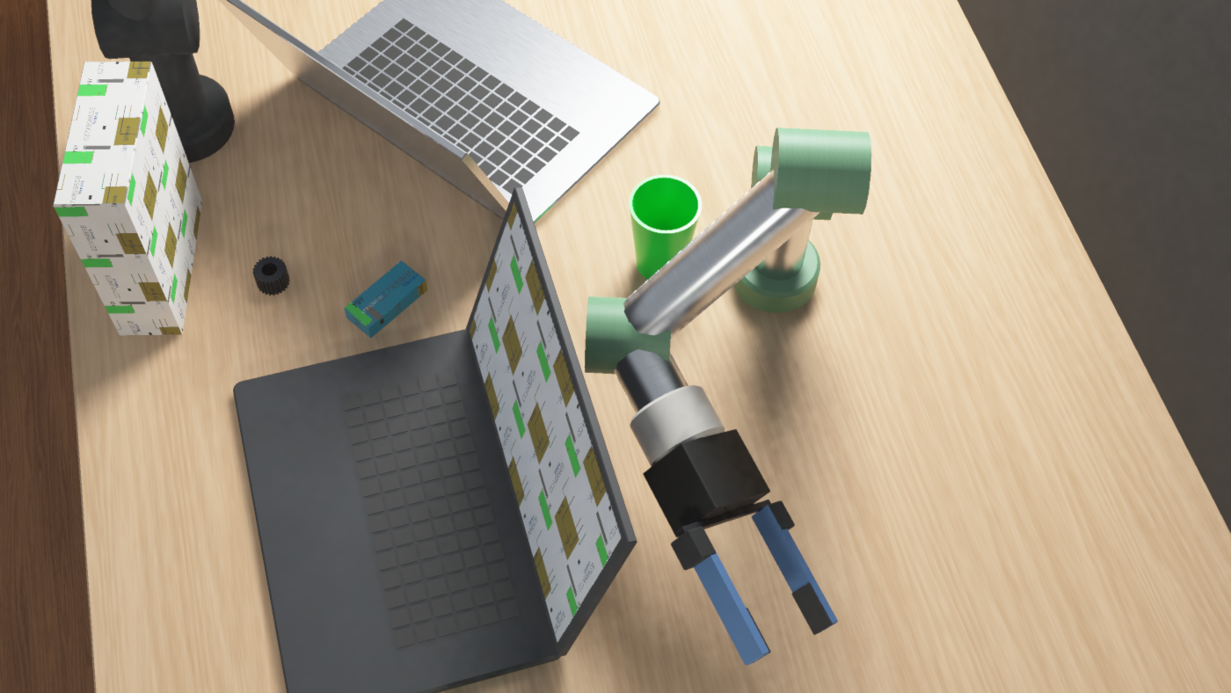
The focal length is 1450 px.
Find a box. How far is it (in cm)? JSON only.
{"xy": [386, 299], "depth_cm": 145.6}
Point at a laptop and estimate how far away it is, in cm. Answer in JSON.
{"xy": [471, 94], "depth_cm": 160.9}
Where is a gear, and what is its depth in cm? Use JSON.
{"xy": [271, 275], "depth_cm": 146.4}
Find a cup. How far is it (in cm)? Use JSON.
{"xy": [662, 213], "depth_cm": 148.1}
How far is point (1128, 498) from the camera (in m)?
1.379
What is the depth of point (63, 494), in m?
2.188
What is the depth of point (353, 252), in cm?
150.9
